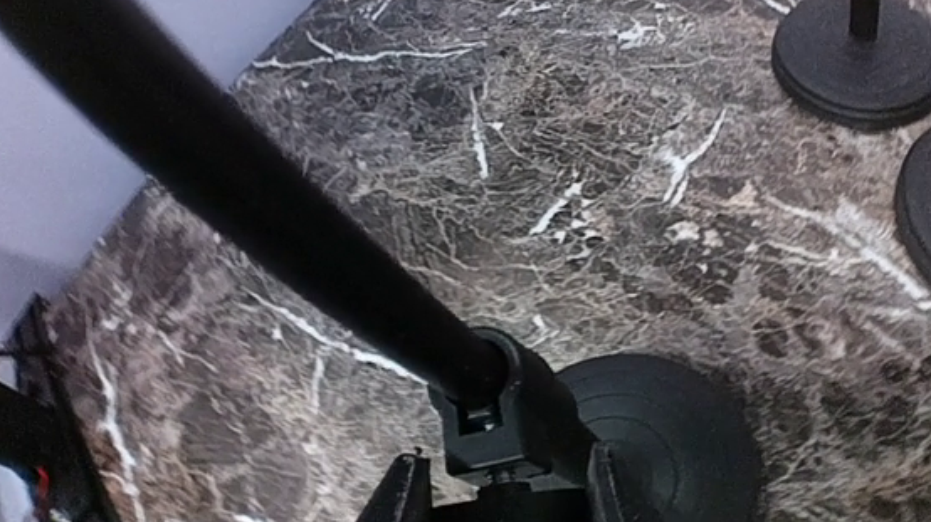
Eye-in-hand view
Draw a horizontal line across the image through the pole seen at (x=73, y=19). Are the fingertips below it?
Yes.
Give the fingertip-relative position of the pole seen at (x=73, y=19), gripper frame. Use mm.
36 mm to the left, 84 mm up and 23 mm back to reach the pole seen at (x=73, y=19).
